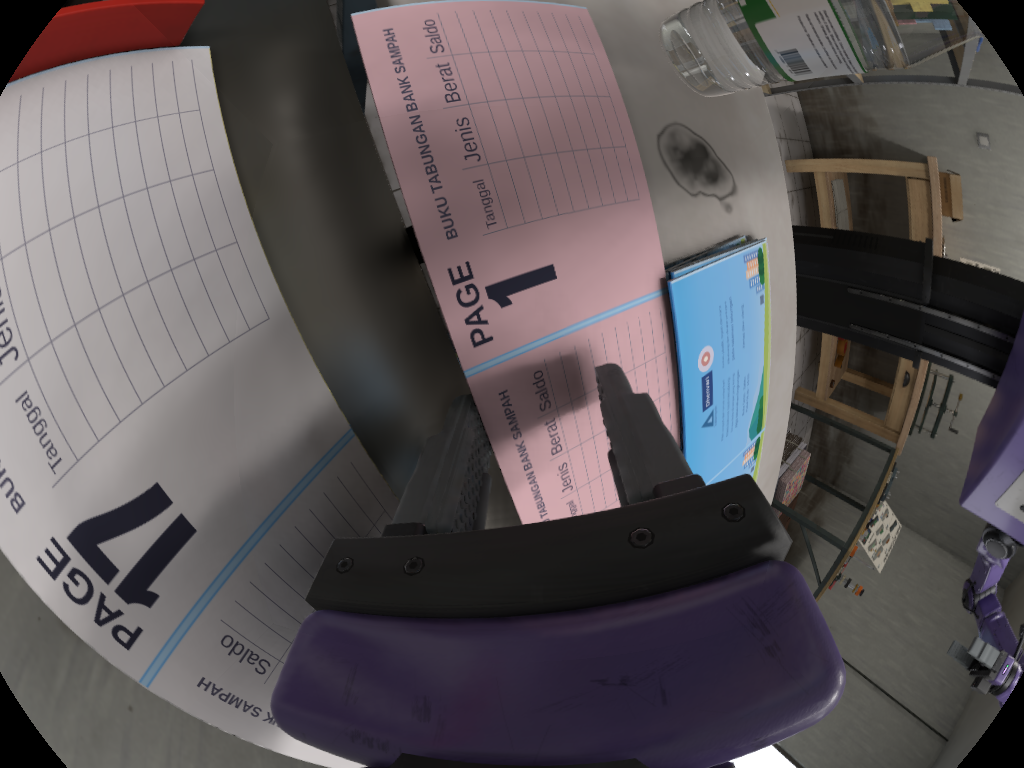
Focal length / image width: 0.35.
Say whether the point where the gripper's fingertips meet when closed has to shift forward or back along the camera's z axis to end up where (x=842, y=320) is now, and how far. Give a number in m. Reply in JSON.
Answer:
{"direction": "forward", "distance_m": 0.311}

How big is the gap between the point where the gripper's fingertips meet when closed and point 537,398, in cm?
0.4

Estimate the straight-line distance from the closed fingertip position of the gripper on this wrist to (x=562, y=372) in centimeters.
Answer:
1.8

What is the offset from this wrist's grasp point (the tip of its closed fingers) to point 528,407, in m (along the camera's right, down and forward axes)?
(-0.005, 0.000, 0.001)

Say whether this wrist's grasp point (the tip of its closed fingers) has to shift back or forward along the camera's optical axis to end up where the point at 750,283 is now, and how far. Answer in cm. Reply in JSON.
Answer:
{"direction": "forward", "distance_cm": 3.4}

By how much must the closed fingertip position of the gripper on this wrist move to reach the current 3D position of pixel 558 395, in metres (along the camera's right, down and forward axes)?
(0.008, -0.005, 0.005)

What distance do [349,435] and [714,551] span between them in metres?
0.114

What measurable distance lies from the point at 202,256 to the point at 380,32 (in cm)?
10.5

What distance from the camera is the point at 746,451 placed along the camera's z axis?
0.248 m

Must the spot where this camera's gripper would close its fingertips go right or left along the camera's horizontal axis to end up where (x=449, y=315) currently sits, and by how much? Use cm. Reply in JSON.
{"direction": "left", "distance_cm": 3.6}

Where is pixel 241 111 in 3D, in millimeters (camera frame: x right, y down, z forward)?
(-95, -96, 71)

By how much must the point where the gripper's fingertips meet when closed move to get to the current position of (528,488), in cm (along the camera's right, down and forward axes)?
(-0.4, 4.1, 1.5)

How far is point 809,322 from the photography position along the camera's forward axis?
1.807ft

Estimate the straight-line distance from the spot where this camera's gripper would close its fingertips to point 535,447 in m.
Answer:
0.021

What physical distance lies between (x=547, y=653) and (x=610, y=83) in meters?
0.202

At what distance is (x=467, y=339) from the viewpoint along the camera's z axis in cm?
13.4

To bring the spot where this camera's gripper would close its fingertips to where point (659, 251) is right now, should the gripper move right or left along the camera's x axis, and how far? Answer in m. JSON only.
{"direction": "right", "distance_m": 0.061}

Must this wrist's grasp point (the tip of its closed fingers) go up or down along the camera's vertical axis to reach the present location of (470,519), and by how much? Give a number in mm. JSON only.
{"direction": "down", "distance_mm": 34}

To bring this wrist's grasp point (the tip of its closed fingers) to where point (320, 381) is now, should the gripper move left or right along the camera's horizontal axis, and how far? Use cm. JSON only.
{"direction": "left", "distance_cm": 7.6}

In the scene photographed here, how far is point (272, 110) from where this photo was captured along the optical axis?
83 millimetres
